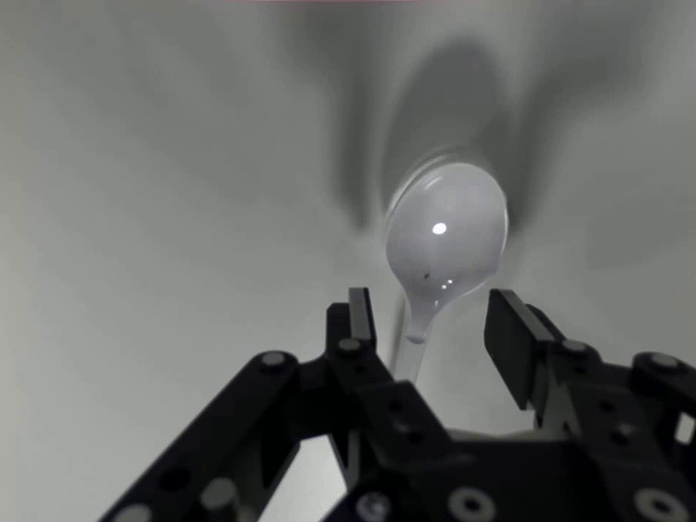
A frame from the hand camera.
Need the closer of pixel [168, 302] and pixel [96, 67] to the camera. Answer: Pixel [96, 67].
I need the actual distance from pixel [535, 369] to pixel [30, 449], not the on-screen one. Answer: 24.2 cm.
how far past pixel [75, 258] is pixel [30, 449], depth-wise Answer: 4.9 cm.
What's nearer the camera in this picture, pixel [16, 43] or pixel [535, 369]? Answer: Pixel [535, 369].
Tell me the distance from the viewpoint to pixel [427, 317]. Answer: 18.1 cm.
